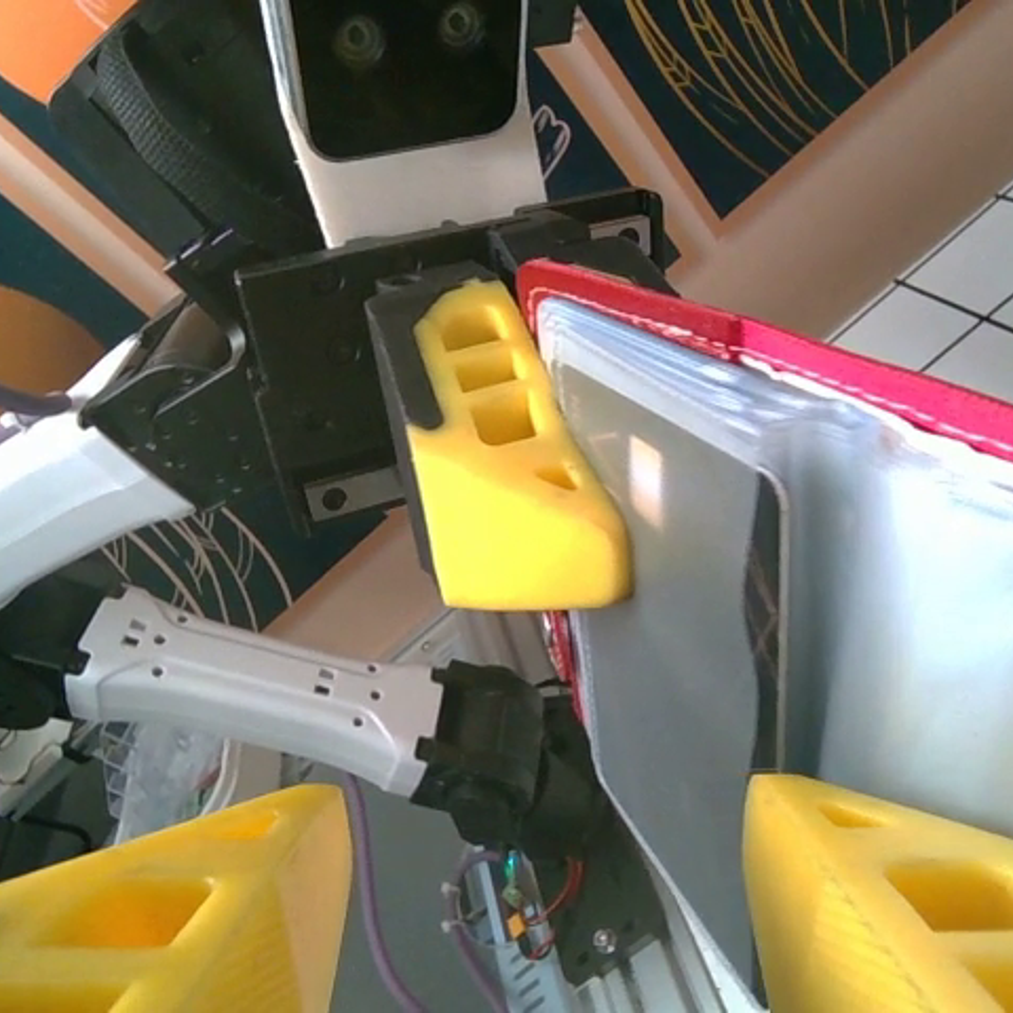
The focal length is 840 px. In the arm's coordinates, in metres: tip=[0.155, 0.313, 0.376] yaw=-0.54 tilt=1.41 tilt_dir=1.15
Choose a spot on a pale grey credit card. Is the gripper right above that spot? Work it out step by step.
Pale grey credit card: pixel (684, 568)
Spot straight below the gripper: (732, 960)
Offset right in the image: about 0.024 m, ignoring height (the point only appears left of the landing spot because of the viewpoint)
Offset up in the image: about 0.025 m
Image right, in the arm's axes = (cos(yaw), sin(yaw)) = (cos(-0.54), sin(-0.54)) = (0.858, -0.514)
Image up, in the arm's axes = (-sin(yaw), cos(yaw)) = (0.514, 0.858)
Move = offset right * image right + offset up * image up = 0.024 * (0.858, -0.514) + 0.025 * (0.514, 0.858) = (0.033, 0.009) m
Goal = tip + move = (0.155, 0.313) + (0.033, 0.009) = (0.188, 0.322) m
Length of the move = sqrt(0.033^2 + 0.009^2) = 0.034 m
Lined up (within 0.02 m)? 0.034 >= 0.02, so no
